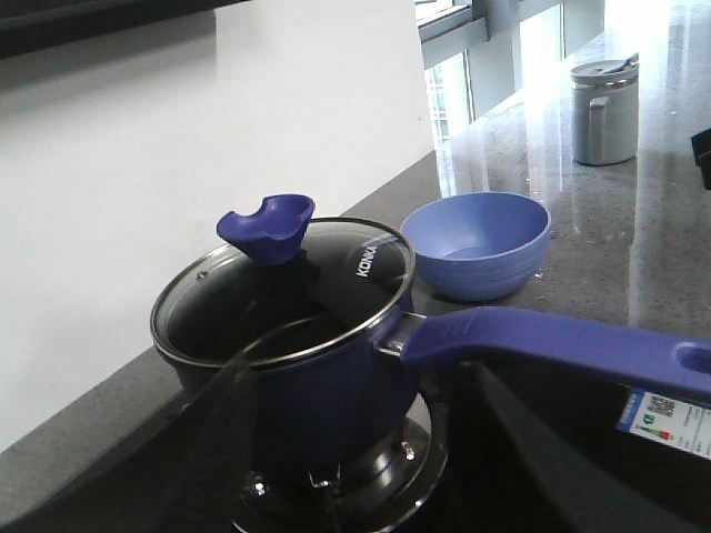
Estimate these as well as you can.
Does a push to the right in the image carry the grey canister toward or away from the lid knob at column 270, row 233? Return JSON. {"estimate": "away from"}
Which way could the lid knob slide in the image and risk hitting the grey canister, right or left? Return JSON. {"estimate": "right"}
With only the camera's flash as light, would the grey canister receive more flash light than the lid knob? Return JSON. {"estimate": "no"}
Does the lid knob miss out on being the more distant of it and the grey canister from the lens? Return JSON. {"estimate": "yes"}
